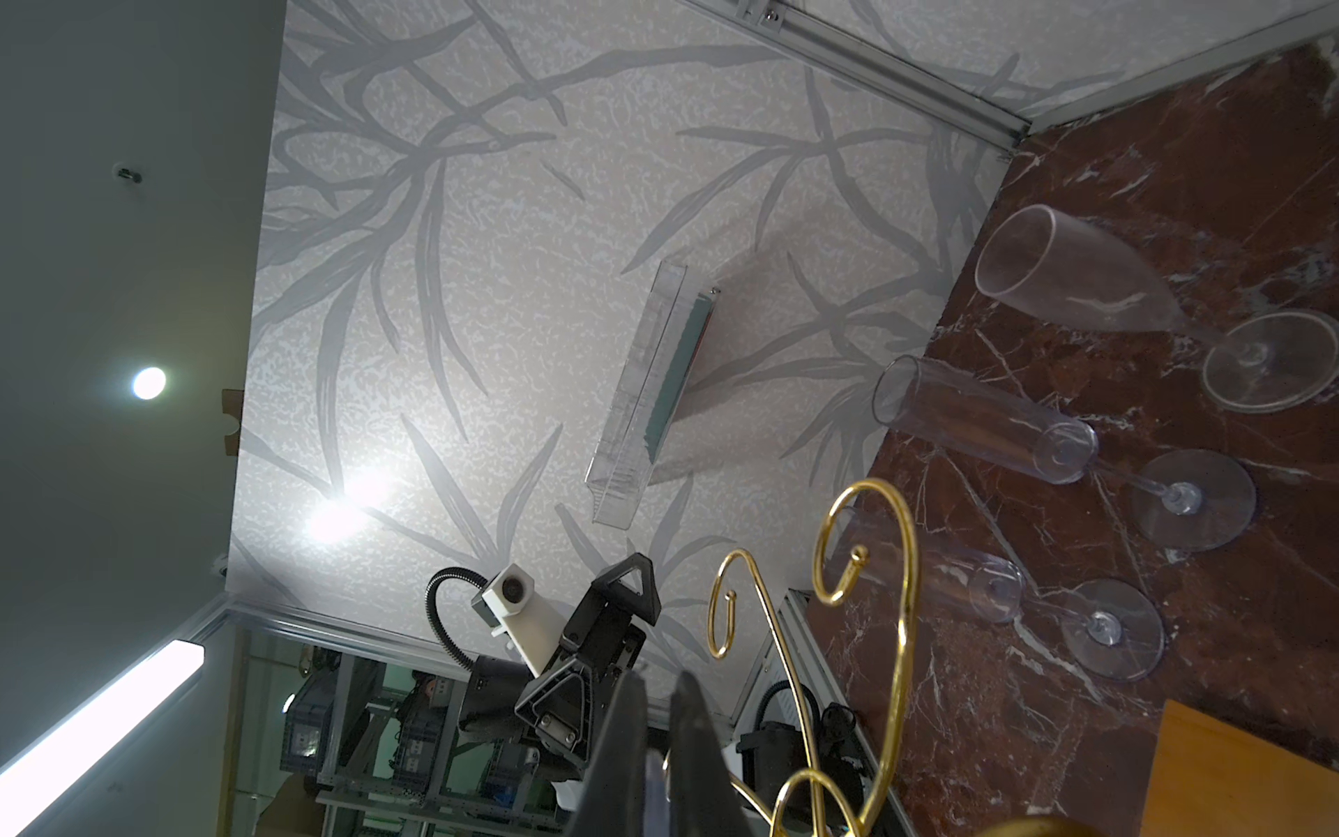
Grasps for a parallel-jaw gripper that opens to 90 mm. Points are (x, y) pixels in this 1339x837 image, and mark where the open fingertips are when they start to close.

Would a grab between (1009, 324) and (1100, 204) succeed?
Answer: Yes

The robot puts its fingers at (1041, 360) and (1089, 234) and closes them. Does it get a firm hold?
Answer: No

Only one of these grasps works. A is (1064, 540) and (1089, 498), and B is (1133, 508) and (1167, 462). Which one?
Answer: B

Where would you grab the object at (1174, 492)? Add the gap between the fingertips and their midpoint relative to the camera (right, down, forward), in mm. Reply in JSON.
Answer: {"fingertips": [[1110, 492], [1193, 479]], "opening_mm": 50, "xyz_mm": [362, 44, 343]}

